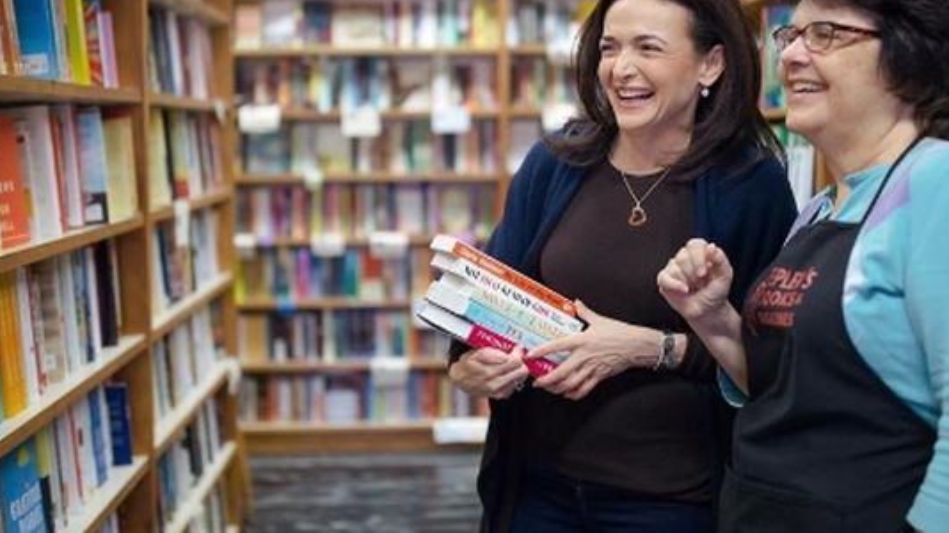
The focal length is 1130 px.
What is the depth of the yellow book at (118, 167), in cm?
262.7
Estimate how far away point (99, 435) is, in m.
2.510
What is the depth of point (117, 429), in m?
2.619
